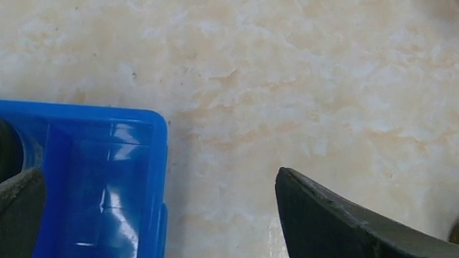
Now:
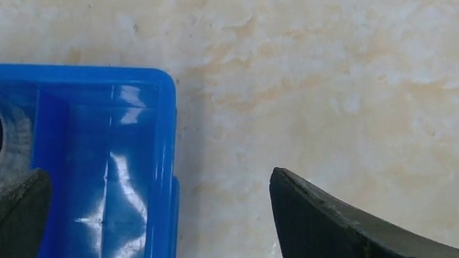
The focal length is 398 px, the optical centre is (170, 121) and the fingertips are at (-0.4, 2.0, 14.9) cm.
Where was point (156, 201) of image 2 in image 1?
[146, 225]
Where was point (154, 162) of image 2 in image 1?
[146, 191]
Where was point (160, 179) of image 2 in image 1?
[151, 206]
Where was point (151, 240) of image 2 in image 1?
out of view
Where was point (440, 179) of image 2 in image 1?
[397, 216]
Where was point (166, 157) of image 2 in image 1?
[157, 187]
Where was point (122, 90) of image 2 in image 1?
[118, 129]
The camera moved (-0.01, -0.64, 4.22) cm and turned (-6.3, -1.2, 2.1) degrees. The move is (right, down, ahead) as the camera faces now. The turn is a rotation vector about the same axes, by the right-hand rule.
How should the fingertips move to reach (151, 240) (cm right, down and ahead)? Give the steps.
Same point in image 1: out of view, so can't triangulate
Depth by eye ≈ 22.1 cm
Right of the camera = (x - centre x) * depth / focal length = (151 - 170) * 22.1 / 398 = -1.1 cm
Down from the camera = (y - centre y) * depth / focal length = (240 - 121) * 22.1 / 398 = 6.6 cm
From the fingertips = (right, down, depth) - fingertips = (-1.1, 6.6, 22.1) - (-0.4, 2.0, 14.9) = (-0.7, 4.6, 7.2) cm
Between the fingers? no
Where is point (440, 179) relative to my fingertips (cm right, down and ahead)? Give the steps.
Same point in image 1: (397, 216)
Lens distortion: small
With the camera's turn undone = (397, 216) rotated by (6.3, 1.2, -2.1) degrees = (406, 163)
Disparity in x = 406 - 440 = -34 px
Pixels from centre = 406 - 170 = 236 px
Depth = (focal length * move right - pixels from centre * move ahead) / disparity = (398 * (-0.01) - 236 * 4.22) / (-34) = (-3.98 - 995.92) / (-34) = -999.9 / (-34) = 29.4 cm
Right of the camera ≈ 20.2 cm
Down from the camera ≈ 4.4 cm
From the fingertips = (right, down, depth) - fingertips = (20.2, 4.4, 29.4) - (-0.4, 2.0, 14.9) = (20.6, 2.4, 14.5) cm
Between the fingers? no
